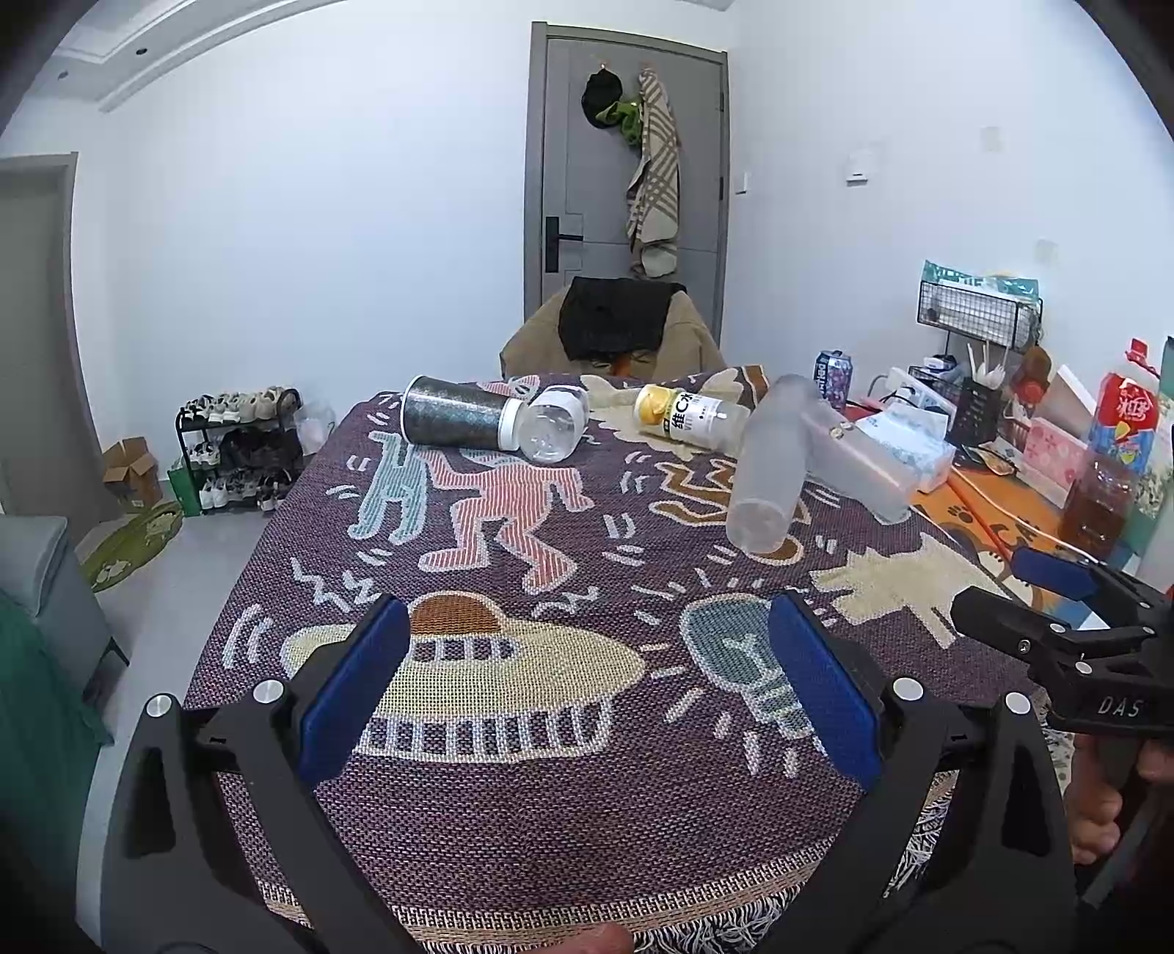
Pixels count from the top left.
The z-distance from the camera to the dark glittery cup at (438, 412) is 0.499 m.
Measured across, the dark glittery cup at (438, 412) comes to 0.073 m.
